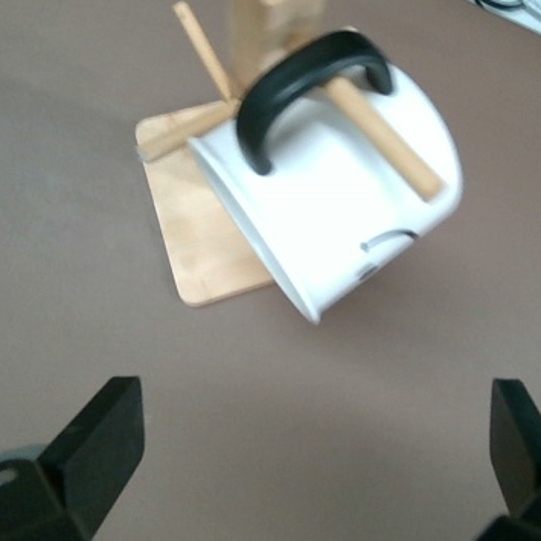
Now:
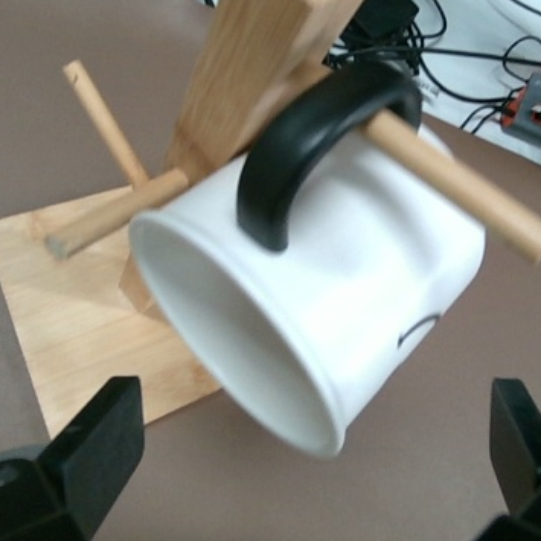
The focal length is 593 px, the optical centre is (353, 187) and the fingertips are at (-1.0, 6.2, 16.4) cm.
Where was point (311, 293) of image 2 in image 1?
[286, 206]
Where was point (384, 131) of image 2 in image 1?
[337, 91]
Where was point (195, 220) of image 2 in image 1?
[214, 146]
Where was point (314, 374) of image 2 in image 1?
[285, 270]
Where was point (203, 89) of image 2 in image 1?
[234, 46]
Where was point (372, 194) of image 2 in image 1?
[347, 135]
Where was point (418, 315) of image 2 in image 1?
[382, 229]
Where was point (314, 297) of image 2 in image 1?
[288, 210]
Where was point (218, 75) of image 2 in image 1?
[239, 39]
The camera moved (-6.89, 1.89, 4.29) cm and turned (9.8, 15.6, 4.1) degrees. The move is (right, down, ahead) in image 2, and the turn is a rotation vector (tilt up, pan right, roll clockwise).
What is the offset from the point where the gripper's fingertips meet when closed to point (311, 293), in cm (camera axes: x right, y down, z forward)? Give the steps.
In image 1: (286, 206)
Lens distortion: small
Corrected for the turn = (286, 206) rotated by (-9.8, -15.6, -4.1) degrees = (115, 326)
Disparity in x = 115 - 311 = -196 px
Pixels from centre = 115 - 353 = -238 px
Depth = (focal length · move right - pixels from centre · move ahead) / disparity = (593 · (-6.89) - (-238) · 4.29) / (-196) = (-4085.77 - (-1021.02)) / (-196) = -3064.75 / (-196) = 15.6 cm
Right of the camera = (x - centre x) · depth / focal length = (311 - 353) · 15.6 / 593 = -1.1 cm
Down from the camera = (y - centre y) · depth / focal length = (293 - 187) · 15.6 / 593 = 2.8 cm
Offset = (right, down, depth) - fingertips = (-1.1, 2.8, 15.6) - (-1.0, 6.2, 16.4) = (-0.1, -3.4, -0.8) cm
Would closing now pinch that exact spot? no
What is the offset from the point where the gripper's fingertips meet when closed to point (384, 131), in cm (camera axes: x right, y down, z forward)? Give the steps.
In image 1: (337, 91)
Lens distortion: small
Corrected for the turn = (337, 91) rotated by (-9.8, -15.6, -4.1) degrees = (168, 199)
Disparity in x = 168 - 384 = -216 px
Pixels from centre = 168 - 353 = -185 px
Depth = (focal length · move right - pixels from centre · move ahead) / disparity = (593 · (-6.89) - (-185) · 4.29) / (-216) = (-4085.77 - (-793.65)) / (-216) = -3292.12 / (-216) = 15.2 cm
Right of the camera = (x - centre x) · depth / focal length = (384 - 353) · 15.2 / 593 = 0.8 cm
Down from the camera = (y - centre y) · depth / focal length = (131 - 187) · 15.2 / 593 = -1.4 cm
Offset = (right, down, depth) - fingertips = (0.8, -1.4, 15.2) - (-1.0, 6.2, 16.4) = (1.8, -7.6, -1.2) cm
Would closing now pinch that exact spot? no
